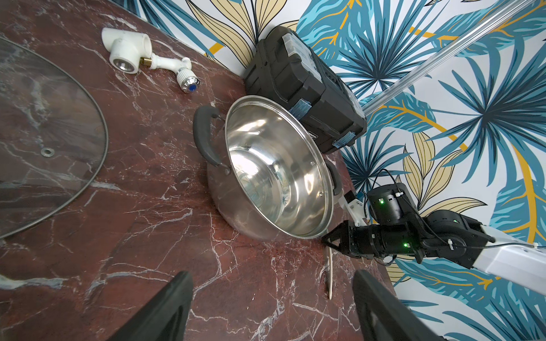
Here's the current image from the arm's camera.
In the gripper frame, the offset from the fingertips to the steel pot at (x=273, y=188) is 0.3 centimeters to the right, 15.8 centimeters down and 32.9 centimeters forward.
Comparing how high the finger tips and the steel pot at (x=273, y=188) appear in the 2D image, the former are lower.
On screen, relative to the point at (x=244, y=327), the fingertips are higher.
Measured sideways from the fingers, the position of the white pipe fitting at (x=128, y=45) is 23.1 centimeters to the left.
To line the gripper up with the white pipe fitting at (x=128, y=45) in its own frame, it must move 11.6 centimeters up.
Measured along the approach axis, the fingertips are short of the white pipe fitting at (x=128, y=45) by 29.4 centimeters.
